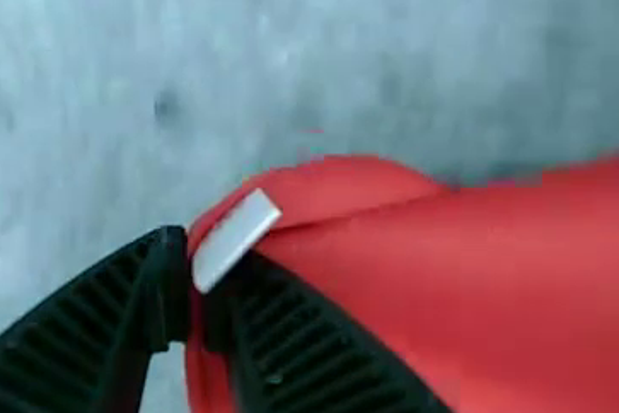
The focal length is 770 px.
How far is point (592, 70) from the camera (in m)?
0.15
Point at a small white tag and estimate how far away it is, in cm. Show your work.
Pixel: (254, 214)
Opposite edges: (193, 277), (270, 199)
Size in the image = √((270 - 193)² + (277 - 199)²) = 110 px
Real size ≈ 1.7 cm
Depth = focal length · real size / size in the image = 770 · 1.7 / 110 = 11.9 cm
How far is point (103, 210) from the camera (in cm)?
17.0
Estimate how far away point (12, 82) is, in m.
0.15
